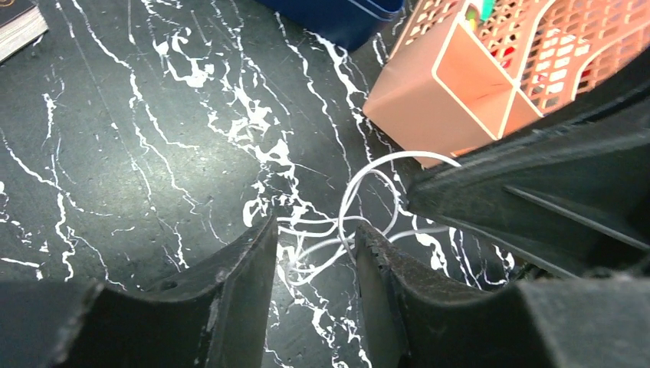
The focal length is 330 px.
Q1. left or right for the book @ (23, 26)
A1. Left.

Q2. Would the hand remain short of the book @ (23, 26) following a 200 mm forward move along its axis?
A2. Nope.

